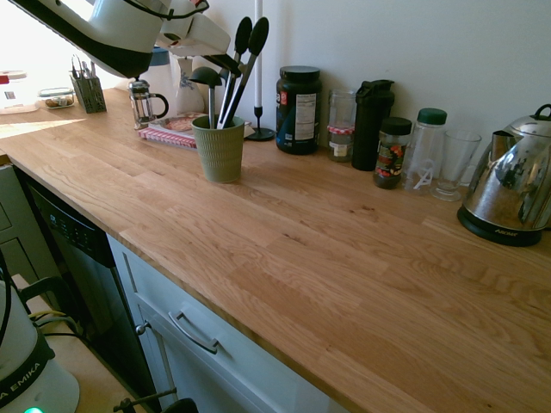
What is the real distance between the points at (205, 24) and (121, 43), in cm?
17.3
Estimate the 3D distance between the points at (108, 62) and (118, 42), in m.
0.04
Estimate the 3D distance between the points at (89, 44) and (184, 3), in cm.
20.2
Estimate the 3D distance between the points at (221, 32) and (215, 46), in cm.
2.9
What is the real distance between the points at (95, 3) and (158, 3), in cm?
12.9
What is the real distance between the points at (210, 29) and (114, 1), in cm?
17.3
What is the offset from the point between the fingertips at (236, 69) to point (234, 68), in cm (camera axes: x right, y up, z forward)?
-0.2, -0.3, -1.3
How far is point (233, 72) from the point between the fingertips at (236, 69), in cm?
1.5
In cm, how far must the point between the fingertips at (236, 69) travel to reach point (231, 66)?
2.4
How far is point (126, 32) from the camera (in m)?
0.51
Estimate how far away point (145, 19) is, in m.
0.52
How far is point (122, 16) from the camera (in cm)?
50.1
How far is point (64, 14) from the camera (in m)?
0.43
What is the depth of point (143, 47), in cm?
53.1
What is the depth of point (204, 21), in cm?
61.4
